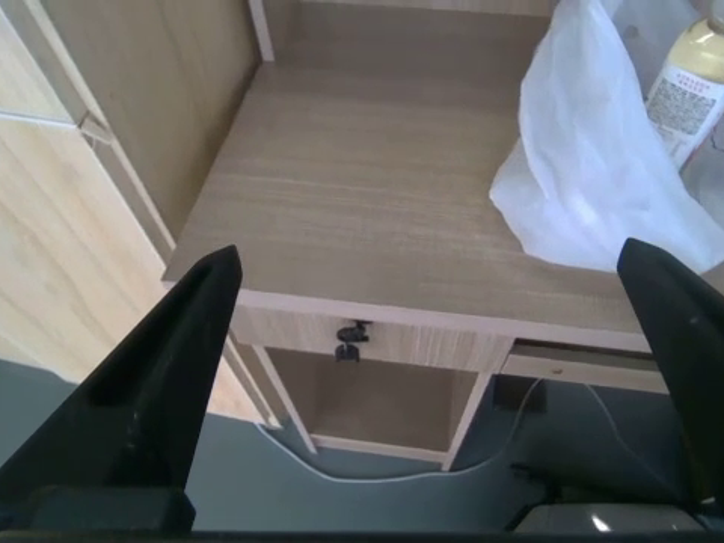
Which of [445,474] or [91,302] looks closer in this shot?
[91,302]

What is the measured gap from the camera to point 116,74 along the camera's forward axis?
0.40 meters

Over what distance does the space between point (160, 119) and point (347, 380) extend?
0.64 meters

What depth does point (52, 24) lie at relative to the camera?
13.04 inches

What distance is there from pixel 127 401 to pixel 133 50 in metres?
0.40

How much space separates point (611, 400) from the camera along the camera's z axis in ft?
3.45

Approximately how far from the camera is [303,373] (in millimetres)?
816

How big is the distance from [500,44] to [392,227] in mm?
327

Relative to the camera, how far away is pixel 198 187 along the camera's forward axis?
0.54m

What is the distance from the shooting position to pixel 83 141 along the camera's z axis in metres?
0.39

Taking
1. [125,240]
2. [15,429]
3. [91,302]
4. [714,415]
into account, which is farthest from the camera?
[15,429]

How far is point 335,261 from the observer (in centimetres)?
43.3

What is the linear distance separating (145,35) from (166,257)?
20.8 centimetres

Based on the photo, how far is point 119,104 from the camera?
405 mm

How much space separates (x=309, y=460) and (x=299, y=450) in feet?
0.10

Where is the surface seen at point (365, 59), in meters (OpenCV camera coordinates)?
(0.006, -0.253, 0.603)

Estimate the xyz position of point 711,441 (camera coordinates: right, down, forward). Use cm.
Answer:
(6.7, 3.2, 9.1)

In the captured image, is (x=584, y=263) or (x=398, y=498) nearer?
(x=584, y=263)

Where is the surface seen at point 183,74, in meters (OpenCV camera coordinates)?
(-0.167, -0.184, 0.479)

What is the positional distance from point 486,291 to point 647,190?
0.14 m

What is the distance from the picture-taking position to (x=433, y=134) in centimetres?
52.4

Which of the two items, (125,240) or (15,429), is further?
(15,429)

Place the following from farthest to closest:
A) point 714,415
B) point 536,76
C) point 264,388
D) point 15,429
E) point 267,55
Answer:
point 15,429
point 264,388
point 267,55
point 536,76
point 714,415
